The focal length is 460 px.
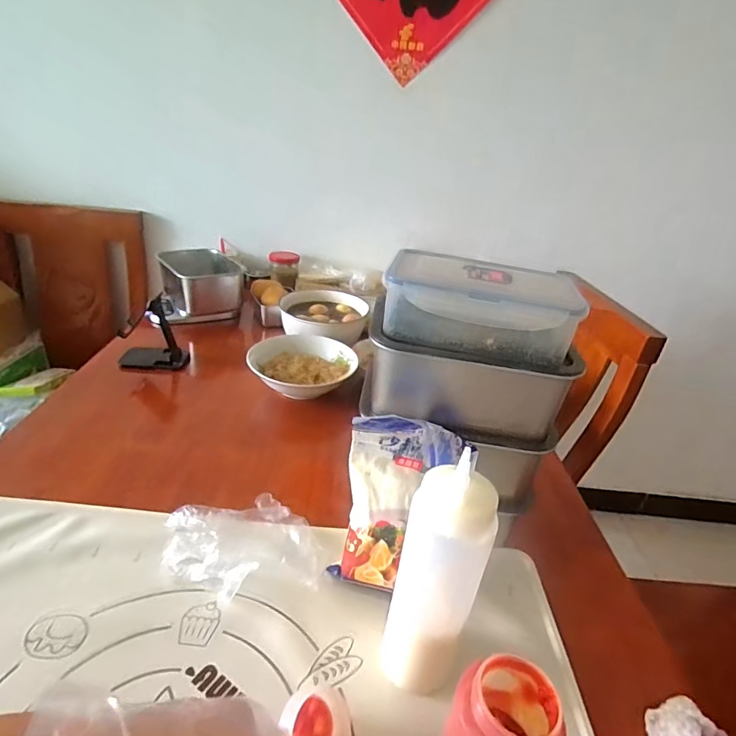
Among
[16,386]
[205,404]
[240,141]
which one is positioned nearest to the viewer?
[205,404]

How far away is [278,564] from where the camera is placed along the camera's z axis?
0.472m

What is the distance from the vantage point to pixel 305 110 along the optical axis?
5.225 feet

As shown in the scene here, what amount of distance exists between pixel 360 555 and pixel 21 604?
338 millimetres

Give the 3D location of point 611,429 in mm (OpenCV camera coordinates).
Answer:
(479, 121, 911)

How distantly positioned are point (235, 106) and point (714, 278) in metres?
1.846

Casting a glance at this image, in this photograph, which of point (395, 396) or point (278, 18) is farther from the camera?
point (278, 18)

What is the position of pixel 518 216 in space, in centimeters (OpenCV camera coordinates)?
(53.4, -53.5, 164.0)

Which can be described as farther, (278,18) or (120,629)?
(278,18)

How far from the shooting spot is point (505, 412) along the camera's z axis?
0.488 meters

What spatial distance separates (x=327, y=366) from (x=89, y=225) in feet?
3.227

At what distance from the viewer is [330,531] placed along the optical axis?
560 millimetres

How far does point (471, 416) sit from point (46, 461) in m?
0.568

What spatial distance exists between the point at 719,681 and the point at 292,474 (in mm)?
1067

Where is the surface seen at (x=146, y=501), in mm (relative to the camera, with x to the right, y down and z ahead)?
(-288, 174, 602)

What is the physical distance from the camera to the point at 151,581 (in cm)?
49.3

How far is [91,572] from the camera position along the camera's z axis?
0.496 m

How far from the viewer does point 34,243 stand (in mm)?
1351

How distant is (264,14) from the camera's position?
5.221 feet

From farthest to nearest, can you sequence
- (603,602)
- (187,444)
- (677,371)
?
(677,371) > (187,444) > (603,602)

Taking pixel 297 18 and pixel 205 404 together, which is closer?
pixel 205 404

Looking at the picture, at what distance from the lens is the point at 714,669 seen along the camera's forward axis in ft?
3.318

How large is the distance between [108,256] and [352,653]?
4.429 ft
